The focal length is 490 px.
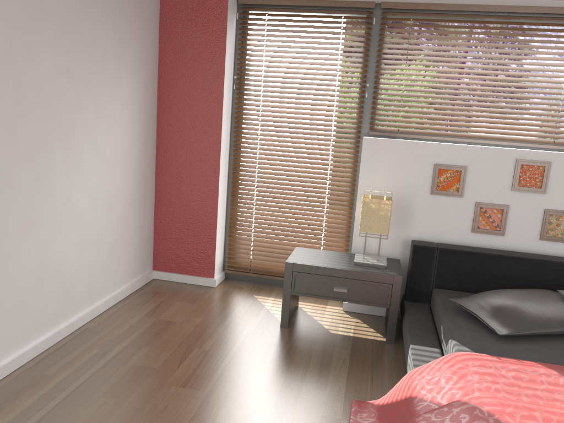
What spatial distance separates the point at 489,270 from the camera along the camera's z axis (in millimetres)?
2997

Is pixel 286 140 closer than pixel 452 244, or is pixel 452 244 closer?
pixel 452 244

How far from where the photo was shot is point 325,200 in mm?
3616

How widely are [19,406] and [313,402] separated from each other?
1273 millimetres

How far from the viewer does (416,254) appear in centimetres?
307

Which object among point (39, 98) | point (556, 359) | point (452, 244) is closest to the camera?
point (556, 359)

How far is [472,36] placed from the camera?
3.28m

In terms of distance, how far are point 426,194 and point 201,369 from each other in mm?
1774

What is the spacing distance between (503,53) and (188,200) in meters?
2.41

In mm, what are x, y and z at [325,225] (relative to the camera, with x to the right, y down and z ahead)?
(321, 104, 3630)

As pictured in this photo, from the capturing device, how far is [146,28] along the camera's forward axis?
3277 millimetres

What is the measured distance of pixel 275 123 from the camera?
364 cm

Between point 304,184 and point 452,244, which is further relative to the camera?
point 304,184

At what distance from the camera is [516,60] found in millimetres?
3251

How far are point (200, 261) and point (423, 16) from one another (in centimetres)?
233

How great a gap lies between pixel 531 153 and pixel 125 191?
259 cm

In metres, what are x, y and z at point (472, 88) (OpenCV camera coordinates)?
(1.28, -0.83, 3.27)

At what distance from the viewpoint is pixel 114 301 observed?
3206mm

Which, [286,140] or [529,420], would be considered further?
[286,140]

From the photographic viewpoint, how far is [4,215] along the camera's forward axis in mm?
2187

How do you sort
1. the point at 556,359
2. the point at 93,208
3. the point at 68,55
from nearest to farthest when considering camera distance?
the point at 556,359 → the point at 68,55 → the point at 93,208

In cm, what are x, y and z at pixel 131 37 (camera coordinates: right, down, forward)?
(-95, -110, 309)

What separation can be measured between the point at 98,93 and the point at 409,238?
2130 millimetres
